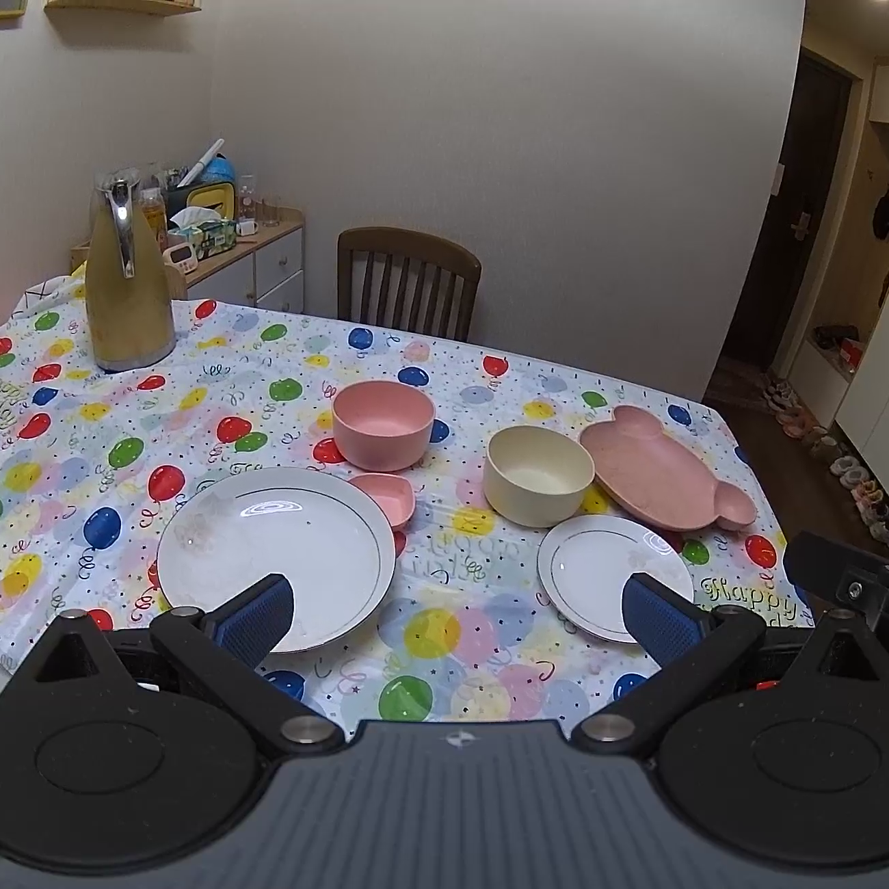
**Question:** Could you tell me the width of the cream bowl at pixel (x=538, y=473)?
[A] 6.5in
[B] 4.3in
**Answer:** B

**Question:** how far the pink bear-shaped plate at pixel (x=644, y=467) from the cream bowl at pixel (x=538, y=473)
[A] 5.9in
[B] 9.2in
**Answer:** A

